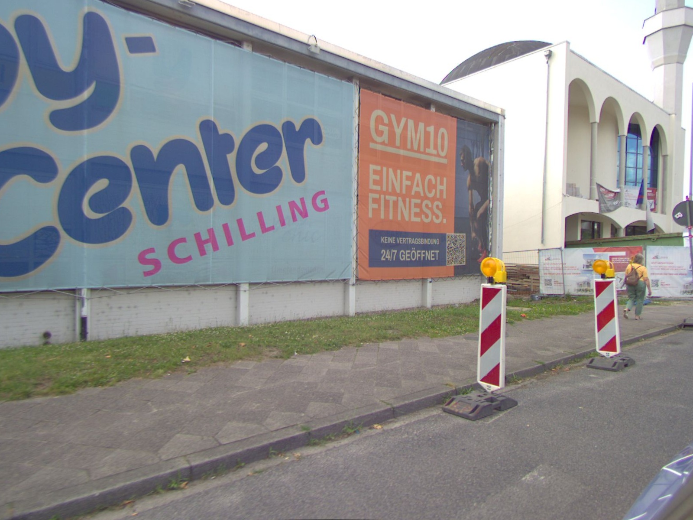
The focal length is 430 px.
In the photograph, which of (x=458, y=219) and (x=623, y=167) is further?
(x=623, y=167)

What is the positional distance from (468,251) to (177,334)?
1167cm

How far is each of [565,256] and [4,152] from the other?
17.6 metres

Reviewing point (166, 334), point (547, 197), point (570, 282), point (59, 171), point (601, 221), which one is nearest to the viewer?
point (59, 171)

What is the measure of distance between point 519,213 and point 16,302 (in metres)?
22.3

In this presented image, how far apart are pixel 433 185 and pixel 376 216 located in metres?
3.09

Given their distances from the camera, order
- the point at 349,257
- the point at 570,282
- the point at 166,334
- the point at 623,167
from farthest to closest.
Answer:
1. the point at 623,167
2. the point at 570,282
3. the point at 349,257
4. the point at 166,334

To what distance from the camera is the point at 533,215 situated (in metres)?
23.0

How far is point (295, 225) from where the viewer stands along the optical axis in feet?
40.1

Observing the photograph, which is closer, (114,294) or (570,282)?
(114,294)

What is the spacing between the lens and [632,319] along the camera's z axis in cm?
1046

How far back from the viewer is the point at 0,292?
829 centimetres

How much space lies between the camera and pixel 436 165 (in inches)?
630

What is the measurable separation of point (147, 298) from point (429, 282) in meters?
9.85

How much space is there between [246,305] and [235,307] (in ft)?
1.11

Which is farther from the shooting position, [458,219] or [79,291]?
[458,219]

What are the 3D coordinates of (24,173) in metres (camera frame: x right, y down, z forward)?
(-6.33, -1.62, 8.22)

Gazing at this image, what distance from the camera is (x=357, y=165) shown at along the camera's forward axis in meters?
13.7

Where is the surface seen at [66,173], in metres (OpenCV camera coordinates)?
(-5.77, -1.71, 8.64)

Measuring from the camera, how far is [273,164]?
38.5ft

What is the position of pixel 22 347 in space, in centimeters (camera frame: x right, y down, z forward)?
(-644, 168, 834)

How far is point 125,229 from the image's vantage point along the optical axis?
30.9 feet

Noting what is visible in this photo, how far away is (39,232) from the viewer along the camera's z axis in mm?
8401
